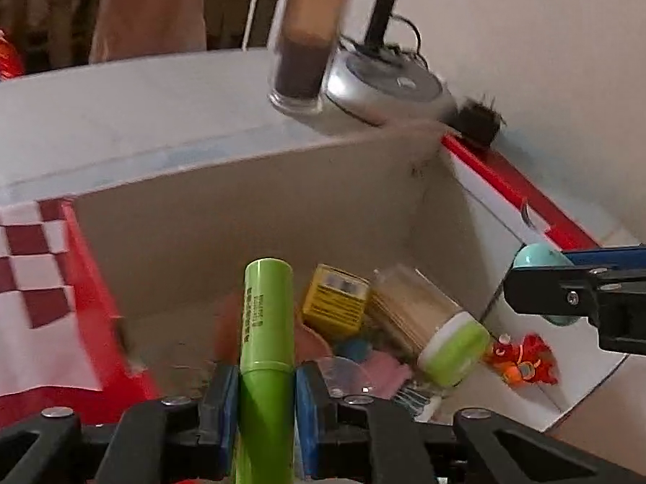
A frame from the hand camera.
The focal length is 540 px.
**In an unmirrored copy of the camera image, which side of the yellow packet at 333,299 would the green-capped toothpick jar appear on: right or left?**
right

**Going sideways from the left border of the picture to the yellow packet at 333,299, would the path cross the green-capped toothpick jar's horizontal position?**
no

